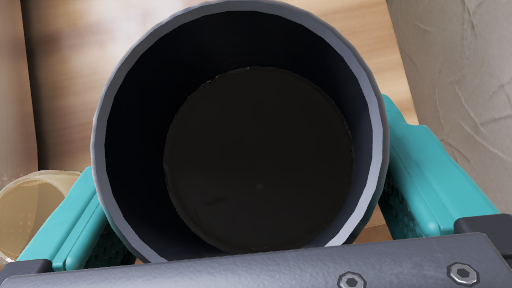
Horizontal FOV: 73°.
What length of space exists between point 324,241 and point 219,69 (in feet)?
0.275

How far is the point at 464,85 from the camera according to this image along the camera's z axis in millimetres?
660

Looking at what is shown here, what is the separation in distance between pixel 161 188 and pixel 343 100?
0.079m

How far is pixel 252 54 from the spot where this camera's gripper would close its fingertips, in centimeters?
3.7

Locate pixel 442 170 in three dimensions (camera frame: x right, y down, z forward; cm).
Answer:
(5.0, 0.7, 9.3)

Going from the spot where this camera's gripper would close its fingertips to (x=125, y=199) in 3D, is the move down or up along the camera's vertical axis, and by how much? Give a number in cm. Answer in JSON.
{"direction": "down", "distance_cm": 1.8}

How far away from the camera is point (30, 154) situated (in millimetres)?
227

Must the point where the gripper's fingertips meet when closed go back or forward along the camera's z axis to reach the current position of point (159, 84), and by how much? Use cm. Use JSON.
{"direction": "back", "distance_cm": 3.4}

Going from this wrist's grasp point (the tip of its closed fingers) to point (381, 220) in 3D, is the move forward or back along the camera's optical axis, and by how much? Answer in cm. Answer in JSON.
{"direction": "forward", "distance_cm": 7.6}

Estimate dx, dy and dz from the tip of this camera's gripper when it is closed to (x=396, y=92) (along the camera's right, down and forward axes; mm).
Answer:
(96, -33, 85)

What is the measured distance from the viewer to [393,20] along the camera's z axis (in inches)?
35.71

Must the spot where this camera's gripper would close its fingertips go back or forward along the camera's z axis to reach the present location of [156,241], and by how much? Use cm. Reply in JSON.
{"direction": "back", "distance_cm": 5.6}

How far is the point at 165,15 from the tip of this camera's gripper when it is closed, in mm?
151

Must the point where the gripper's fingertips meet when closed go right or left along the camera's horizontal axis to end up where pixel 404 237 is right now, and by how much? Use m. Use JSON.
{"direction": "right", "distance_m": 0.045}

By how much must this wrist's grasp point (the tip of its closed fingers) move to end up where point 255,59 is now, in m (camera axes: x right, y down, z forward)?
(0.000, -0.032, -0.009)

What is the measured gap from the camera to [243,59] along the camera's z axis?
143 mm

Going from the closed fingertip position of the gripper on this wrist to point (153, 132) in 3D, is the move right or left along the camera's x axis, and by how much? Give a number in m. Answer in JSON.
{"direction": "left", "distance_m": 0.040}

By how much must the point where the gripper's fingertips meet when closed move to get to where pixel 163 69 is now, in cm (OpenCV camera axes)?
(-3.0, -2.2, -4.0)

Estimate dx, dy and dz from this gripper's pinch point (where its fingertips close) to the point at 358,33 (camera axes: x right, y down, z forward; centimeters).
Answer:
(7.2, -7.5, 9.2)

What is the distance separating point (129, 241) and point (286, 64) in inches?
3.64
